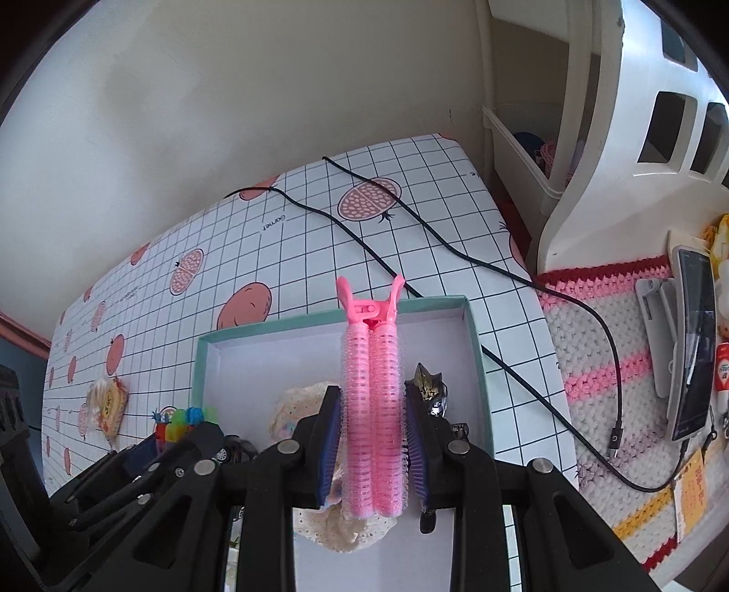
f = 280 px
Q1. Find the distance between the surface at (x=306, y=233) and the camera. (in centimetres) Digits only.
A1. 27.7

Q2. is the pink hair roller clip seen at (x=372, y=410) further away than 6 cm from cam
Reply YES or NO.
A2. YES

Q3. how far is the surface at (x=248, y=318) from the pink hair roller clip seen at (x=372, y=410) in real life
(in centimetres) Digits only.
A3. 19.3

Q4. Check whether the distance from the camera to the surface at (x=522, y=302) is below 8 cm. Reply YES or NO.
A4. NO

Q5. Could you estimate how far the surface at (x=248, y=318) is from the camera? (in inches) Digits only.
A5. 10.0

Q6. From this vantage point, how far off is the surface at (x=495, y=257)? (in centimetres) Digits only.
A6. 21.6

